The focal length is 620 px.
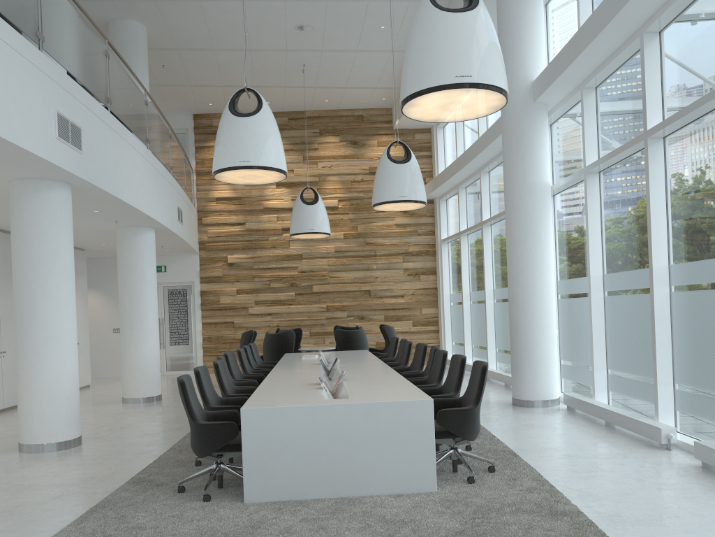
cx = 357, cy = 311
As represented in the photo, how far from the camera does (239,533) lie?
4.10 m

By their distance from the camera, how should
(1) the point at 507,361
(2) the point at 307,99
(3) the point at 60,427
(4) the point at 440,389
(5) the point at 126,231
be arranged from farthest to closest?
(2) the point at 307,99 > (1) the point at 507,361 > (5) the point at 126,231 > (3) the point at 60,427 > (4) the point at 440,389

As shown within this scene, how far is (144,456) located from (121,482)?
100cm

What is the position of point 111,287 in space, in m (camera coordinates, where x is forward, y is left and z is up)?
(15.93, 6.33, 0.63)

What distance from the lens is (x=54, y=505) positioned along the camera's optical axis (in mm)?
4954

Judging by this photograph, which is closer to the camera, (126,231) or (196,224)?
(126,231)

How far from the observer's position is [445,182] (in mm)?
14015

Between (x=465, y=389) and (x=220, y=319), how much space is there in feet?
24.6

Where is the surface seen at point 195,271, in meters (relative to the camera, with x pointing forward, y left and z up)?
(15.99, 4.18, 1.03)

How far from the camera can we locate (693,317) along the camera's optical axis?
19.6ft

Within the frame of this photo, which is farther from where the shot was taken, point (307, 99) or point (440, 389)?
point (307, 99)

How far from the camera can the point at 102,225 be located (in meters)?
10.6

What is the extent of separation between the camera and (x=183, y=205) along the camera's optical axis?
43.3ft

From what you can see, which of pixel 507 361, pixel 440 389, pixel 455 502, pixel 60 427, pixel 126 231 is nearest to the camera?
pixel 455 502

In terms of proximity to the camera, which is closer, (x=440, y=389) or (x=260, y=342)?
(x=440, y=389)

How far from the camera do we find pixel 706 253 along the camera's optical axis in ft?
18.8

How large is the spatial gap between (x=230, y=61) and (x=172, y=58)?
1.15 m

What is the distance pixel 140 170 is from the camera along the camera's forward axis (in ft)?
31.0

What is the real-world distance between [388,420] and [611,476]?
1957 mm

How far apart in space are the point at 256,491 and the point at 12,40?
463 cm

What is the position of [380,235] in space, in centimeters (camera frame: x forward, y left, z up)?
(1607, -59, 196)

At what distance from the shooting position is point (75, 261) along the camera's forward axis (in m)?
13.4

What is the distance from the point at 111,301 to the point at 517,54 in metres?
11.7
